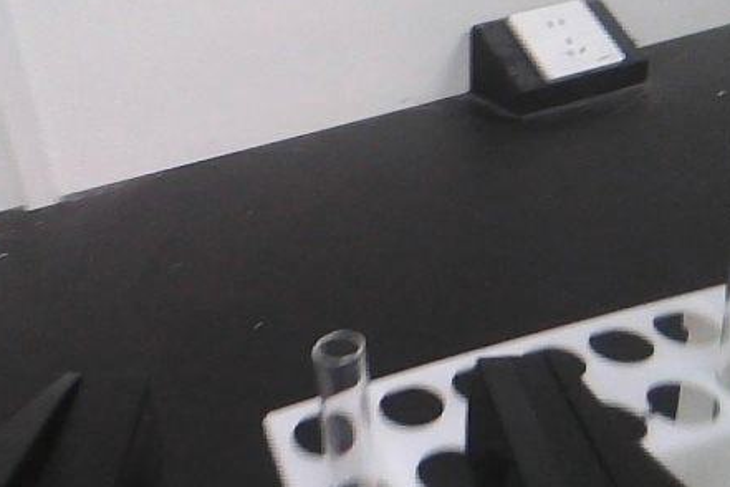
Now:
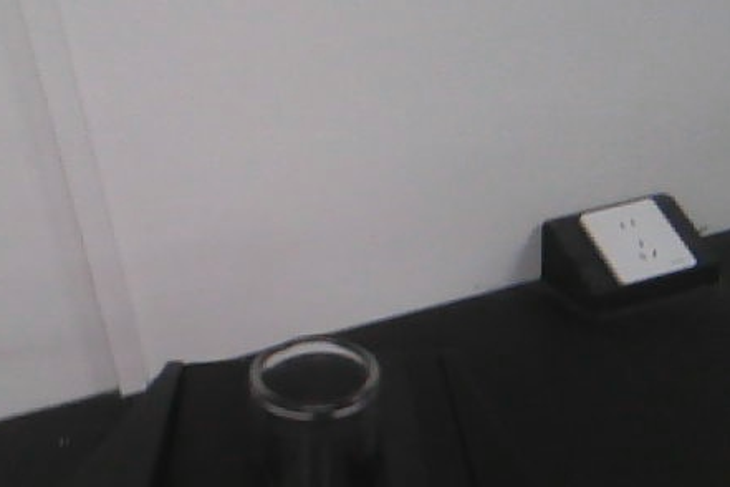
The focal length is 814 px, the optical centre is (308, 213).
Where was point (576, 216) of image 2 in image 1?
[505, 18]
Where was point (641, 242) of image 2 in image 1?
[569, 40]
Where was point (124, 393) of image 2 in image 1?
[29, 209]
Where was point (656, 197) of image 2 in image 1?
[584, 0]
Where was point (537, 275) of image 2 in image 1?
[465, 88]
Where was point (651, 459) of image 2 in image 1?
[579, 215]
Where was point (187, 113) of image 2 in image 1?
out of view
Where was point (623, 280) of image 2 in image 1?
[550, 76]
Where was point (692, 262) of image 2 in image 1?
[620, 58]
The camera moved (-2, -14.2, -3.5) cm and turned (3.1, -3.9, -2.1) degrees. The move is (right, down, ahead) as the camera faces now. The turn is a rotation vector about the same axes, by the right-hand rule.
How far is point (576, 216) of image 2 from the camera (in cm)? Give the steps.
Match in image 1: (505, 18)
Lens distortion: small
Corrected for the turn = (505, 18) rotated by (-3.1, 3.9, 2.1) degrees = (568, 69)
Shift in y = 69 − 216 = -147 px
Pixels from centre = 69 − 213 = -144 px
Depth = (focal length × move down − pixels from centre × move ahead) / shift = (814 × (-14.2) − (-144) × (-3.5)) / (-147) = (-11558.8 − 504) / (-147) = -12062.8 / (-147) = 82.1 cm
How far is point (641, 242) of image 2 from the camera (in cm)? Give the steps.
Match in image 1: (569, 40)
Lens distortion: small
Corrected for the turn = (569, 40) rotated by (-3.1, 3.9, 2.1) degrees = (634, 93)
Shift in y = 93 − 242 = -149 px
Pixels from centre = 93 − 213 = -120 px
Depth = (focal length × move down − pixels from centre × move ahead) / shift = (814 × (-14.2) − (-120) × (-3.5)) / (-149) = (-11558.8 − 420) / (-149) = -11978.8 / (-149) = 80.4 cm
